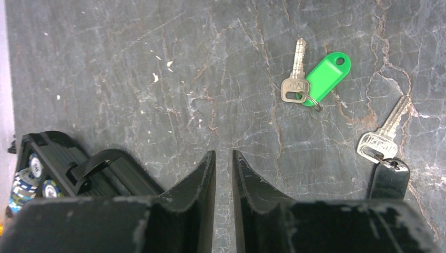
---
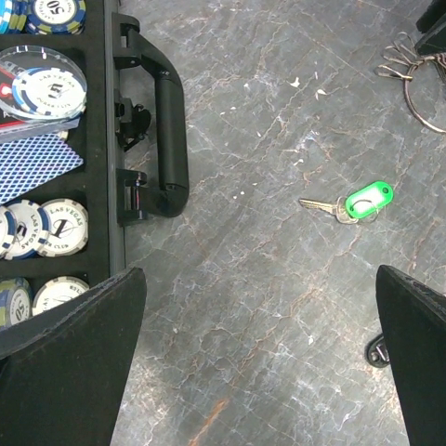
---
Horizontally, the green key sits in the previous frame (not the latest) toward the right.
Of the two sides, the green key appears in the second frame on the right.
